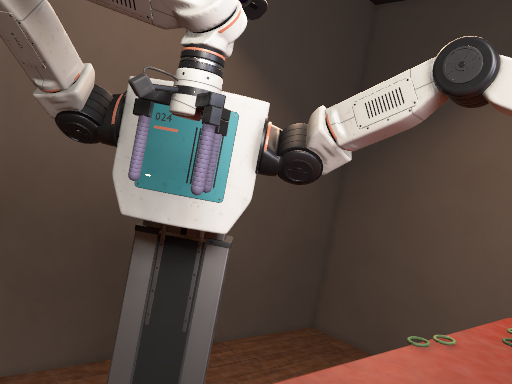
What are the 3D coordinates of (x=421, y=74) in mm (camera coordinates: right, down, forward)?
(299, -212, 818)

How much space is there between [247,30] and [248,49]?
106 mm

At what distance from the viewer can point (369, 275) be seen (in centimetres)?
325.7

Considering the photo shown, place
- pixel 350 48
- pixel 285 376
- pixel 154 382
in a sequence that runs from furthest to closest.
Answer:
pixel 350 48 → pixel 285 376 → pixel 154 382

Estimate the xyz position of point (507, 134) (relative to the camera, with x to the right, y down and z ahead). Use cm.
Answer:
(151.9, -34.7, 273.2)

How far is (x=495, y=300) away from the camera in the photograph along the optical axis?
8.765ft

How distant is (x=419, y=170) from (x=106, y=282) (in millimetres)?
2127

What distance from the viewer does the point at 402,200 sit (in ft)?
10.332

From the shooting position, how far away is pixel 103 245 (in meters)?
2.202

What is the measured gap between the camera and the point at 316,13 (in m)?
3.029

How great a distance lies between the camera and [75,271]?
212.3 centimetres

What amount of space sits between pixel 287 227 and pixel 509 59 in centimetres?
247.4

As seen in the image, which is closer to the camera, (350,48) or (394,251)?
(394,251)

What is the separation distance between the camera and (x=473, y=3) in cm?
296.6

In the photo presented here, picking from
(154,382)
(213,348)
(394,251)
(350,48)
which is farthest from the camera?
(350,48)

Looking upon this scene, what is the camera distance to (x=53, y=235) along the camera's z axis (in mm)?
2025

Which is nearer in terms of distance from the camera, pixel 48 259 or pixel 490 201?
pixel 48 259

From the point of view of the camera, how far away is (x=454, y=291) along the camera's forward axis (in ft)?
9.312

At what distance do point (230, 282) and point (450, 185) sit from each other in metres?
1.550

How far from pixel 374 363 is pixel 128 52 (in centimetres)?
182.3

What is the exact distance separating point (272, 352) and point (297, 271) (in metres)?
0.660

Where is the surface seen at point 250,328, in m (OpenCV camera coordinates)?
(-0.037, 0.920, 3.047)

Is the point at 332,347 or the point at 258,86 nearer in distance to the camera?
the point at 258,86
